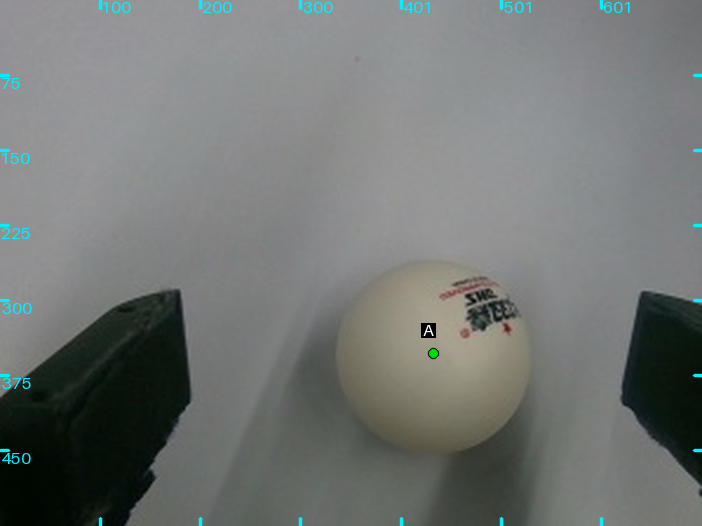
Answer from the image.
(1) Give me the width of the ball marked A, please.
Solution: 3.7 cm
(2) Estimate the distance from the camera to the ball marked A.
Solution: 9.1 cm
